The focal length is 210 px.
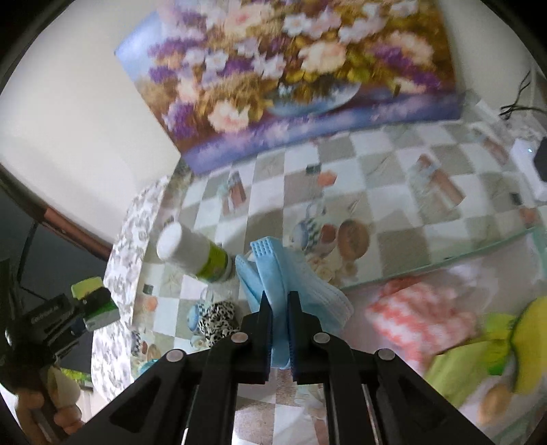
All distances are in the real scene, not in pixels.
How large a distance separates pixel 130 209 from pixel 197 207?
0.408 metres

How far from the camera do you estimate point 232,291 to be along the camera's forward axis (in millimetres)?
283

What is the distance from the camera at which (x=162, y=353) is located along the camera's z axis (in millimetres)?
282

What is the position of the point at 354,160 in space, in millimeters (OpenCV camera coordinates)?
(119, -124, 289)

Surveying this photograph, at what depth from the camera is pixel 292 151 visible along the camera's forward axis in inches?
14.07

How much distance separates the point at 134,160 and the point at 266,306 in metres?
0.665

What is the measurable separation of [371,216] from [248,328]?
215mm

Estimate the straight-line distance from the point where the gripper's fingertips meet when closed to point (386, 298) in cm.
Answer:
10.0

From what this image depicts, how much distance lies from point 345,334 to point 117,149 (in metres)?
0.732

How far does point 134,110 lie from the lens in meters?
0.360

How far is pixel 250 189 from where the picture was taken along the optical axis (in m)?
0.357

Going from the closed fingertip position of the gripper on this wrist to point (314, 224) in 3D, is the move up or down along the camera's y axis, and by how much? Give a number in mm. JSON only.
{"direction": "up", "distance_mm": 59}

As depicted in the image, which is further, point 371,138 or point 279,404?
point 371,138

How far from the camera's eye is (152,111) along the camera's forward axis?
0.324 m

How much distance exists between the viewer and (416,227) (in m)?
0.210

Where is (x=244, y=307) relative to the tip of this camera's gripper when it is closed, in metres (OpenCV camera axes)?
(-0.043, 0.051, 0.135)

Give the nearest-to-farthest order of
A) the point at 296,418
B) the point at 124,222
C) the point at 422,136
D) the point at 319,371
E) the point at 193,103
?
the point at 319,371
the point at 296,418
the point at 422,136
the point at 193,103
the point at 124,222

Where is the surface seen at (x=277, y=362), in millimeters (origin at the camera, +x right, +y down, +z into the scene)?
(0, 70, 108)

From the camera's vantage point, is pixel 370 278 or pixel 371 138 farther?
pixel 371 138

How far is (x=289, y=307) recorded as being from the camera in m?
0.101

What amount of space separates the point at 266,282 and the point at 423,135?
34.7 cm

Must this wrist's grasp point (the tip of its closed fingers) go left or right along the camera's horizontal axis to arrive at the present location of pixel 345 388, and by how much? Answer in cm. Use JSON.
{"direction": "right", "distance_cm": 1.9}

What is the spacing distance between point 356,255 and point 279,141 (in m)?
0.261

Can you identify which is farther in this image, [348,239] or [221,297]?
[221,297]

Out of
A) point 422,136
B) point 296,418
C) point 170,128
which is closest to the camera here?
point 296,418

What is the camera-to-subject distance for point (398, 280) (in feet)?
0.589

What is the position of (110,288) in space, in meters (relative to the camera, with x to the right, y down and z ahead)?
(-0.479, 0.136, 0.452)
